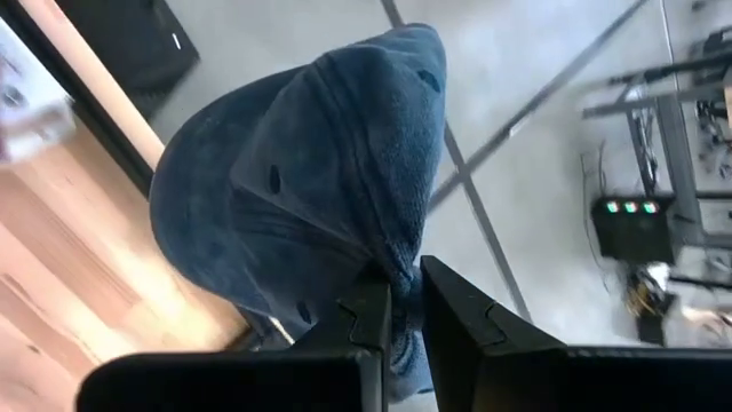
Operator: Need depth of pixel (x=565, y=174) from the camera. Reply in plain English.
Robot: Pixel (x=565, y=174) sits about 2.56 m away.
Operator: how far pixel (x=352, y=254) from pixel (x=590, y=287)
Reply in plain English.
Robot: About 3.19 m, straight-line.
Operator: Checking: how far is pixel (x=646, y=112) from my camera right now? Reply in plain English.
Robot: That's 2.53 m.
Operator: hey which is further back, pixel (x=670, y=219) or pixel (x=700, y=36)
Reply in plain English.
Robot: Pixel (x=700, y=36), it's more distant.
Operator: Please tell me the depth of pixel (x=590, y=287) as seen from the camera. Reply in plain English.
Robot: Looks like 2.78 m.
Operator: Need depth of pixel (x=352, y=254) from the camera. Reply in plain English.
Robot: That's 0.10 m.
Operator: What is the distance between the camera and pixel (x=416, y=198)? Reply in plain English.
Robot: 0.10 m or so.
